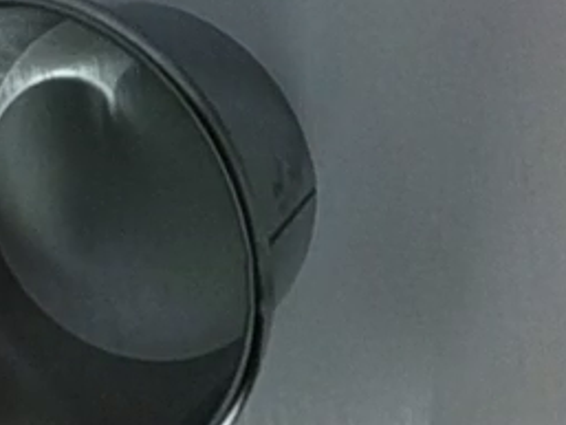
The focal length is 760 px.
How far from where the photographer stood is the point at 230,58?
102mm

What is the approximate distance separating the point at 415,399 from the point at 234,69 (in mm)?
55

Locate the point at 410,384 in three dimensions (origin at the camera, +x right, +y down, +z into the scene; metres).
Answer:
(0.019, 0.026, 0.110)

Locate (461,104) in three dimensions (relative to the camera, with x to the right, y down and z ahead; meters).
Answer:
(0.024, -0.014, 0.099)

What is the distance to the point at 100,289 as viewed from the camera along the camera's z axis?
0.116 meters

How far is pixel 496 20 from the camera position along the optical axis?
0.095 m

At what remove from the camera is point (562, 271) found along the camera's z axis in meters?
0.101

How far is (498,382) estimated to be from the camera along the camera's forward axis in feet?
0.351

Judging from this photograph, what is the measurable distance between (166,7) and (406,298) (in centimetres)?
5.4

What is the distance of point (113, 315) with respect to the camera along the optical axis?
0.116 meters

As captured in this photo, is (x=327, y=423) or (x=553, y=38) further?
(x=327, y=423)

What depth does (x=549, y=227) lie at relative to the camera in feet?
0.327

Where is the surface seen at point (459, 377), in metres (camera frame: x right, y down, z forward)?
(0.026, 0.024, 0.108)

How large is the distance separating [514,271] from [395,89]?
3.0 centimetres

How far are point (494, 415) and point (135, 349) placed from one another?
2.21 inches

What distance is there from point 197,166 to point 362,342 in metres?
0.035

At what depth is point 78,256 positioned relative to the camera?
11.5cm

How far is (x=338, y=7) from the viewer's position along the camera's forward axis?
0.325ft
